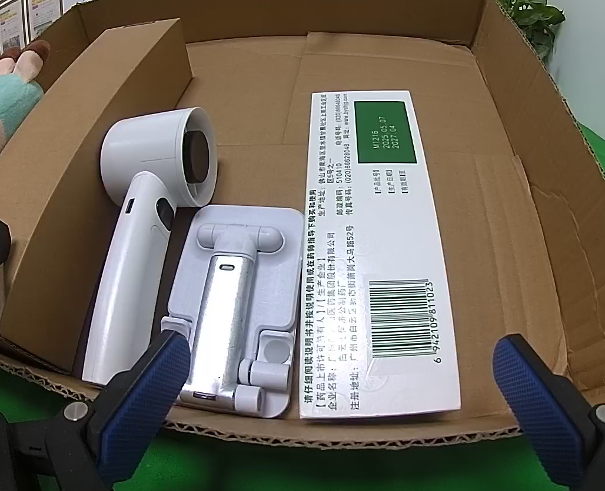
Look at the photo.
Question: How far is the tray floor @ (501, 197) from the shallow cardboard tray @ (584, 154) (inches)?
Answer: roughly 2.7 inches

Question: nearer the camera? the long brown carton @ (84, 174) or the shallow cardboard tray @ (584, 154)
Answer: the shallow cardboard tray

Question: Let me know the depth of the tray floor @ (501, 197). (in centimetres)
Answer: roughly 20.8 centimetres

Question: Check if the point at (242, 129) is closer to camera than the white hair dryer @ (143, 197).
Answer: nope

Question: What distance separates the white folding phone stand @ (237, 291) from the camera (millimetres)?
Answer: roughly 168 millimetres

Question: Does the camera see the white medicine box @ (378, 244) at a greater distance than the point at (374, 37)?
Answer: nope

